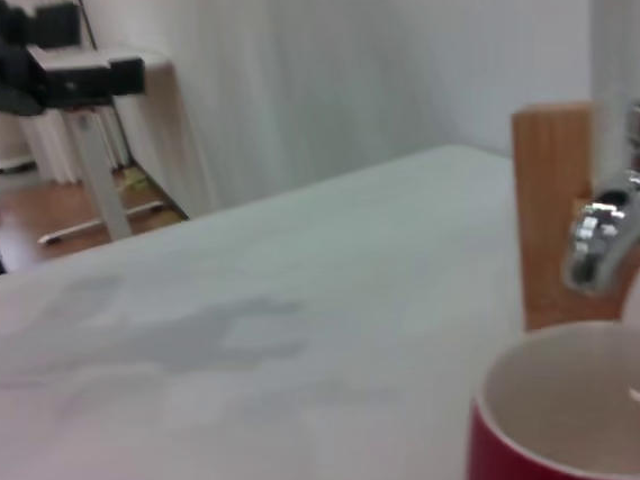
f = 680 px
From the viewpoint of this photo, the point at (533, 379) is 225 millimeters away.
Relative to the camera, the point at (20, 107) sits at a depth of 334 millimeters.
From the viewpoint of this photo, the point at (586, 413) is 221 millimeters away.
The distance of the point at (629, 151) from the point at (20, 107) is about 272 millimeters.
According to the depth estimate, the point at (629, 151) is 213 millimeters from the camera.
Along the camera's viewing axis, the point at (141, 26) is 2183 millimeters out.
